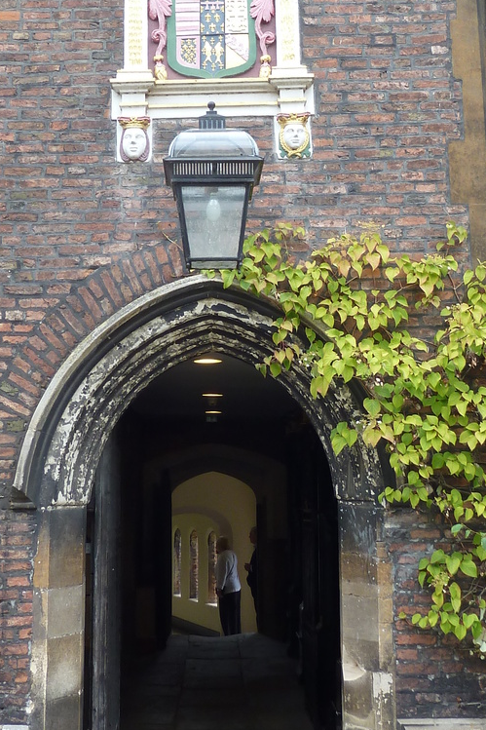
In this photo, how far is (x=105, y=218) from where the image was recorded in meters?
5.66

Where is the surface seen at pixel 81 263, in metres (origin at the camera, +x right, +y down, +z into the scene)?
(-0.93, -0.59, 5.65)

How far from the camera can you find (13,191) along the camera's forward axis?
5.69 meters

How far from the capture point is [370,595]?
5689 millimetres

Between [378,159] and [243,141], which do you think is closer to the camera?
[243,141]

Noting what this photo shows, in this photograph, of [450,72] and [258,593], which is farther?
[258,593]

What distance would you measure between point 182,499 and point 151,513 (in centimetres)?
1105

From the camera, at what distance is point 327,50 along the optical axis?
5.75 m

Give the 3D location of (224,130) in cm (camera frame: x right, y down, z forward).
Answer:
(-9, -116, 477)

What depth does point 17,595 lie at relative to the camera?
5551mm

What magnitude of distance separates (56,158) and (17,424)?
1.55m

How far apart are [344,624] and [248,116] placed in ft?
9.75

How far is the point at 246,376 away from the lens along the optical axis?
28.6 feet

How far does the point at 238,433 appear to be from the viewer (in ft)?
41.6

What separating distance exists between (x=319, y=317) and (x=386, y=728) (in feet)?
7.36

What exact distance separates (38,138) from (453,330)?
265 cm

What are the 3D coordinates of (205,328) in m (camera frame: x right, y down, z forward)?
(-0.22, -0.22, 5.83)

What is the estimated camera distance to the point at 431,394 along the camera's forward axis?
216 inches

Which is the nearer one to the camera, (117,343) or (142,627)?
(117,343)

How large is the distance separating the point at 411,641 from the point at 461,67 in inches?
130

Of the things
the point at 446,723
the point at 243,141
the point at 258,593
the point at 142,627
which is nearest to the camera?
the point at 243,141

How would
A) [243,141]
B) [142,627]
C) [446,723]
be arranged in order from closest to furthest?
1. [243,141]
2. [446,723]
3. [142,627]

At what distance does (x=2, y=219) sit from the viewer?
18.6 ft
